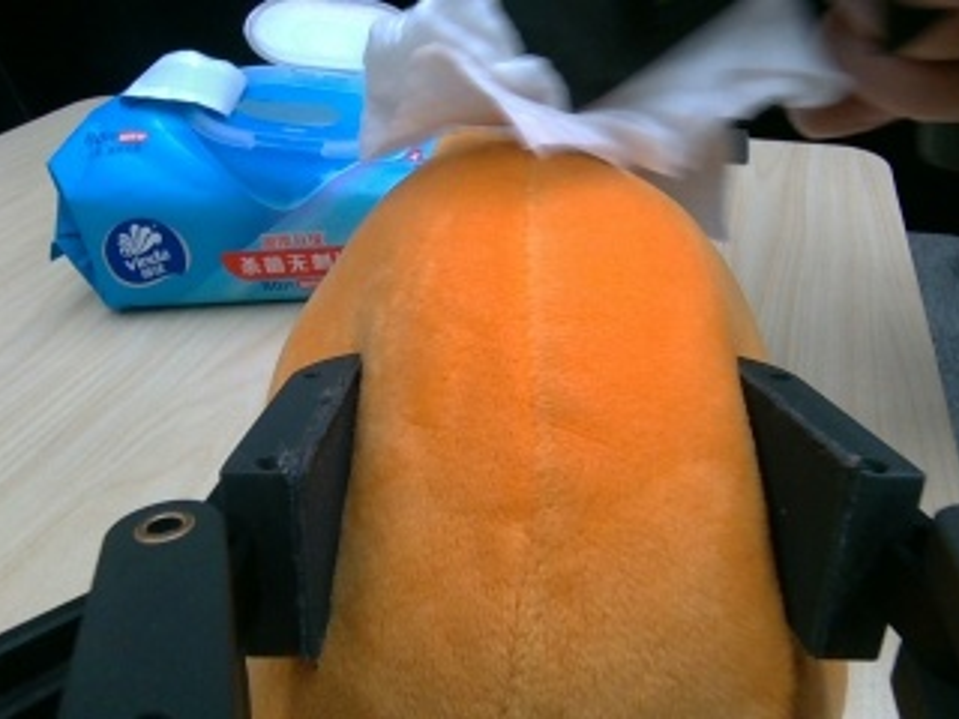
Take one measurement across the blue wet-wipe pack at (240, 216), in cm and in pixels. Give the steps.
Physical size ~ 8.3 cm
Edge pixels: (234, 107), (245, 301)
Size in the image = sqrt((245 - 234)**2 + (301 - 107)**2) = 194 px
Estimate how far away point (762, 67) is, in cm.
11.5
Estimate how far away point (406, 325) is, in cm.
8.9
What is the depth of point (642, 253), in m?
0.09
